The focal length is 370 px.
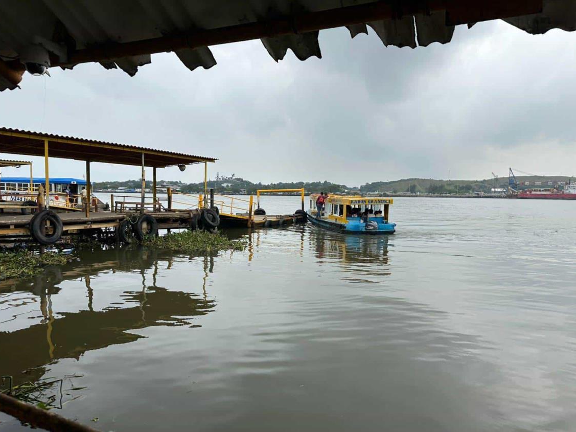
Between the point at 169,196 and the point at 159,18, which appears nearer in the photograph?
the point at 159,18

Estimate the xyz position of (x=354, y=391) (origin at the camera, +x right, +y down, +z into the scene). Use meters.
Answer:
(0.87, 2.29, 4.79)

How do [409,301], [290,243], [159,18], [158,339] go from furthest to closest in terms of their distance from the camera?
[290,243] → [409,301] → [158,339] → [159,18]

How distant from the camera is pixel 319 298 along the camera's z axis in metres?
9.07

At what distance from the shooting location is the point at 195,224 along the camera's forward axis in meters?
19.8

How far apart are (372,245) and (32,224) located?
15109 millimetres

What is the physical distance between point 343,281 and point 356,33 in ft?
29.3

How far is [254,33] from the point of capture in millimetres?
2731

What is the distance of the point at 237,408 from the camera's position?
4.35 metres

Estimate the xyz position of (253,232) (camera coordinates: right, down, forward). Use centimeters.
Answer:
(-235, 113, 2519)

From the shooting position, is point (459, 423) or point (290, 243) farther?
point (290, 243)

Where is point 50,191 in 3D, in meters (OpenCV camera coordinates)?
(-16.26, -1.64, 25.14)

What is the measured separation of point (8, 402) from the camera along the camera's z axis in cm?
241

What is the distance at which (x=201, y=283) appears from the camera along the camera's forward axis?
1026cm

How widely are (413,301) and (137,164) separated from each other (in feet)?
59.4

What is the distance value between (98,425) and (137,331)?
2.85 m

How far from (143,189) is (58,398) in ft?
46.1

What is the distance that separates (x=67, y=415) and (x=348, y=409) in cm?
316

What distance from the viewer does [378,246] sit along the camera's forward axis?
19.3 meters

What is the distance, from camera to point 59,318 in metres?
7.20

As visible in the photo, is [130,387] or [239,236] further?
[239,236]

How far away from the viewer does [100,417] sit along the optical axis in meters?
4.03

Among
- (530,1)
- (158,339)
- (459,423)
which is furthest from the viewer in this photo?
(158,339)
